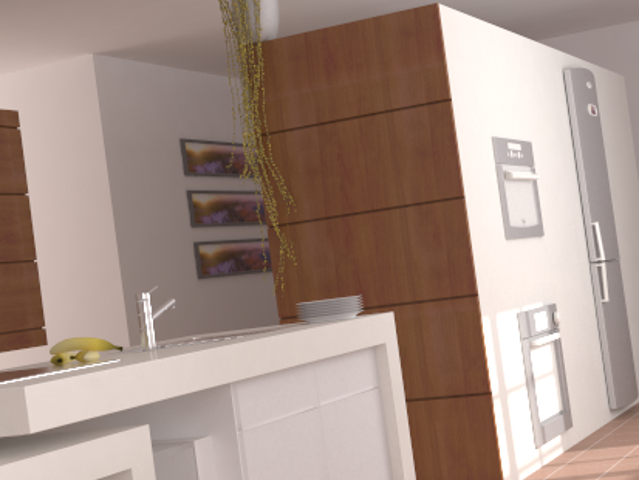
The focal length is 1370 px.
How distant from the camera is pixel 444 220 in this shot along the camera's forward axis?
563cm

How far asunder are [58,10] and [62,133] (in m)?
1.53

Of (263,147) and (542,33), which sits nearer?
(263,147)

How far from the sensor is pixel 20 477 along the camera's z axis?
2847 millimetres

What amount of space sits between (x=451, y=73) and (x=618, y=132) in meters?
3.19

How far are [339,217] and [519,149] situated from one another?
3.50 feet

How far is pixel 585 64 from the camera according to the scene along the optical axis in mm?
7995

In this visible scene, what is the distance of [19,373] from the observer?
3.43 meters

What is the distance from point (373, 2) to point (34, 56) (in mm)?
2045

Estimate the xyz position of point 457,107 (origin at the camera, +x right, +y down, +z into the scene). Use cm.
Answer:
(57, -54, 568)

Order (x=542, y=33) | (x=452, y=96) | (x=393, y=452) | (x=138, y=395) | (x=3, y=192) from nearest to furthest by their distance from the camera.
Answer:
(x=138, y=395)
(x=393, y=452)
(x=452, y=96)
(x=3, y=192)
(x=542, y=33)

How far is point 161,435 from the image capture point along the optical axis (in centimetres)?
387

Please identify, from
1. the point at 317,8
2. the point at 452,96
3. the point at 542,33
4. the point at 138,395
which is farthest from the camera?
the point at 542,33

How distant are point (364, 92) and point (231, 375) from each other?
2.35 meters

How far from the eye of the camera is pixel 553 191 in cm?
693

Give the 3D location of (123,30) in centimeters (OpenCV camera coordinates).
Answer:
(-112, -119, 775)

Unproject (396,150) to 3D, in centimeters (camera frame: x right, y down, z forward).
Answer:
(32, -37, 571)

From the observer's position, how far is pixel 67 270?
844 centimetres

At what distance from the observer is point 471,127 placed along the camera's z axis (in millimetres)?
5817

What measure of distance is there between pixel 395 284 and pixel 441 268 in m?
0.21

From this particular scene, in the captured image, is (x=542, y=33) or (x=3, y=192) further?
(x=542, y=33)

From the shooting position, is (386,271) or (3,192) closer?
(386,271)

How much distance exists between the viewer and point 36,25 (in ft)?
24.0
